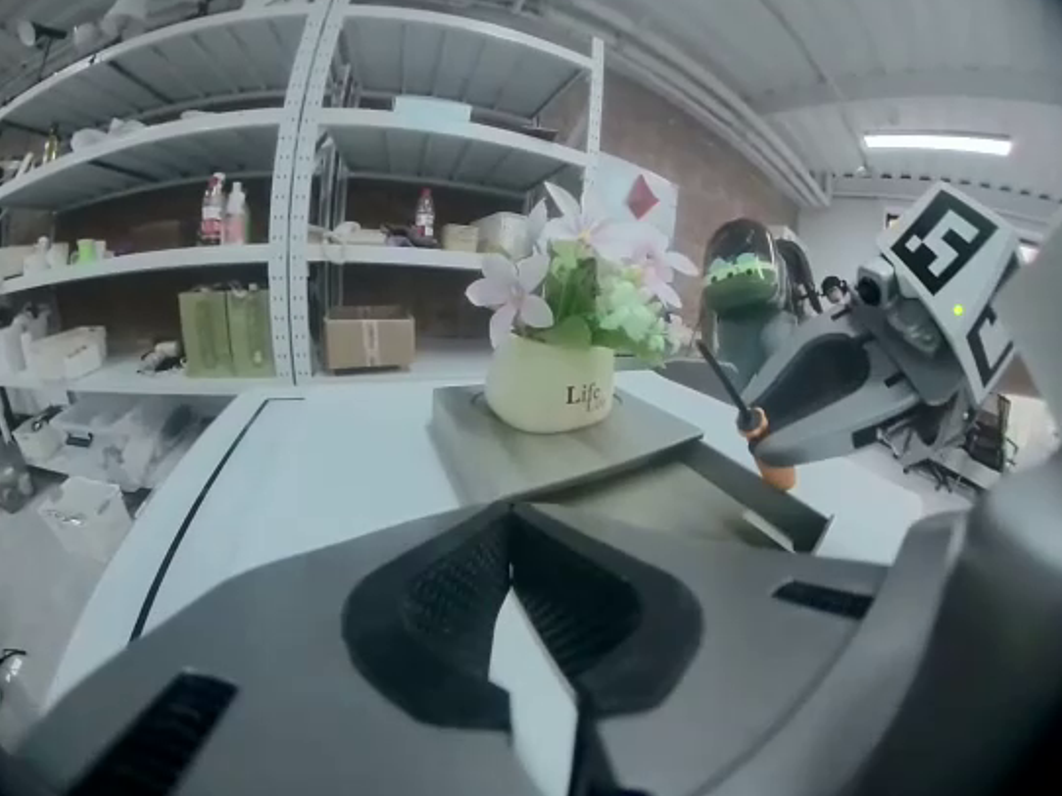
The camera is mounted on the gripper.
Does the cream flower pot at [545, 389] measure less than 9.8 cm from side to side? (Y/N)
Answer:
Y.
